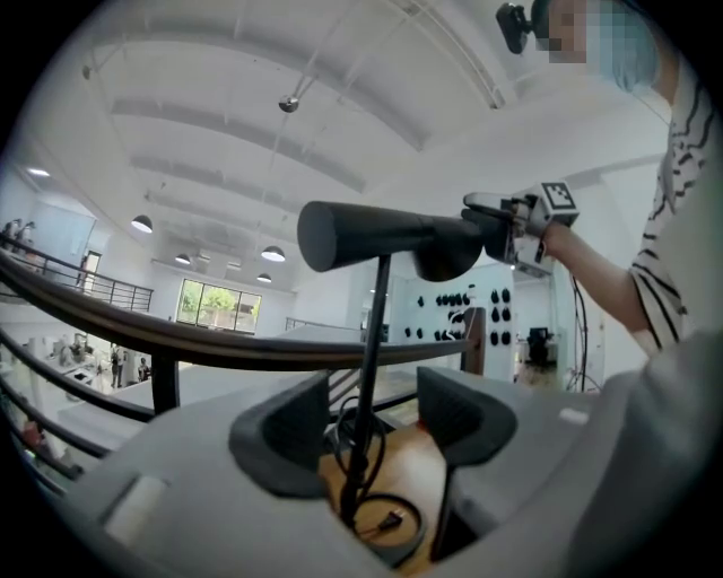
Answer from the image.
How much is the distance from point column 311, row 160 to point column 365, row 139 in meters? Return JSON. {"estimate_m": 1.28}
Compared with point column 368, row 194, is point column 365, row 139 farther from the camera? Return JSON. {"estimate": false}
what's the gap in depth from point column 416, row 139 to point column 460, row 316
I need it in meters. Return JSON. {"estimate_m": 1.47}
